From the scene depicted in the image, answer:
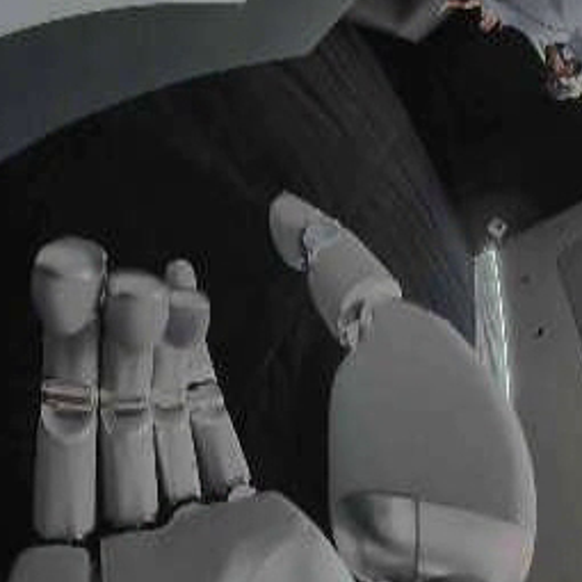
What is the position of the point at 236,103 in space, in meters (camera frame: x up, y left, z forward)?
(0.471, 0.161, 0.893)

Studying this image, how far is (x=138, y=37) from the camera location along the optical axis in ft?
0.769

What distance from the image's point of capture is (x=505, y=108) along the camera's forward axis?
2133mm

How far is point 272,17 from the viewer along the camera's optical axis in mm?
417

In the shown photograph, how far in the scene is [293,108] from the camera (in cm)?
111.1

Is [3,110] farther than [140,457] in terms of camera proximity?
Yes

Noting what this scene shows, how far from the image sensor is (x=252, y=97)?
957 millimetres

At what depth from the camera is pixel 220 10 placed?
0.303 metres

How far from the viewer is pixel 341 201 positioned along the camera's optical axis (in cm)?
120.6

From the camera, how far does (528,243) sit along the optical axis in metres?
2.450

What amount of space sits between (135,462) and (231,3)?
1.288 feet

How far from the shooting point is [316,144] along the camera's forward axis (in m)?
1.168

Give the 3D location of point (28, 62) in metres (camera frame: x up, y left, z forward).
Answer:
(0.139, 0.184, 0.149)

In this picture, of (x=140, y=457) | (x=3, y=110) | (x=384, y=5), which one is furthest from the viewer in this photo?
(x=384, y=5)

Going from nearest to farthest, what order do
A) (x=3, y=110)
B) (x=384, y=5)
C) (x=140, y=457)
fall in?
1. (x=140, y=457)
2. (x=3, y=110)
3. (x=384, y=5)

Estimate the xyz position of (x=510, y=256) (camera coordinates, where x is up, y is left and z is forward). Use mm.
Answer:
(285, -2078, 2538)

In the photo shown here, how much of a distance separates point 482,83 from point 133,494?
2994mm

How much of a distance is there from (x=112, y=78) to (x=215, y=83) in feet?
2.247

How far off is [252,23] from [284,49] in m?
0.201

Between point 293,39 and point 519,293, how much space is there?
2.643 metres

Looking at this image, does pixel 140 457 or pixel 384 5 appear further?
pixel 384 5

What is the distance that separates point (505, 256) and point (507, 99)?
1.145m
